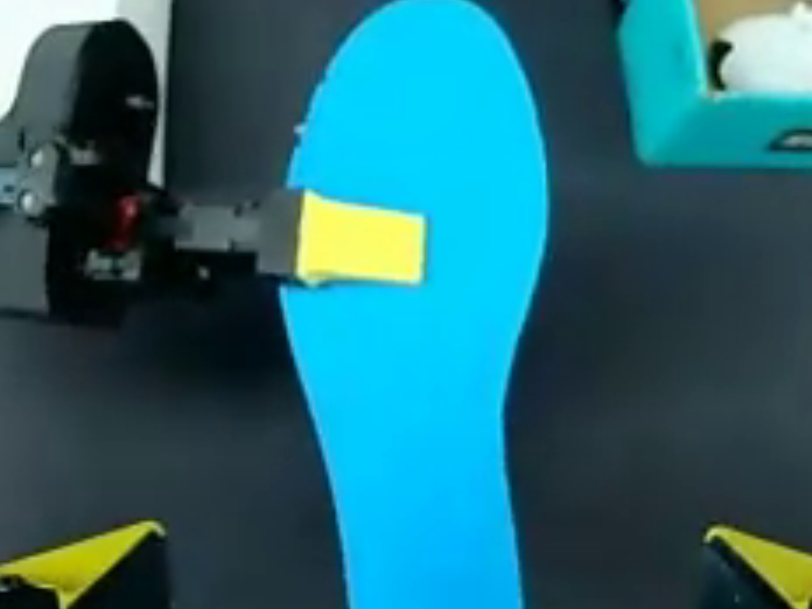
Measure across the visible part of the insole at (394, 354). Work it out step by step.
Real size ≈ 7.0 cm
Edge pixels: (292, 348), (509, 361)
Size in the image = √((509 − 292)² + (361 − 348)²) = 217 px
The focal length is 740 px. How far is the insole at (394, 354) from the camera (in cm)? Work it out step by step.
Depth = focal length × real size / size in the image = 740 × 7.0 / 217 = 23.9 cm
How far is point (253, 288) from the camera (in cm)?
58.1
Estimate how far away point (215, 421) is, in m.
0.562
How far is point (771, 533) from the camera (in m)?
0.561
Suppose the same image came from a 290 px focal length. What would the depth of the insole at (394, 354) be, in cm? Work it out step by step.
Depth = focal length × real size / size in the image = 290 × 7.0 / 217 = 9.4 cm
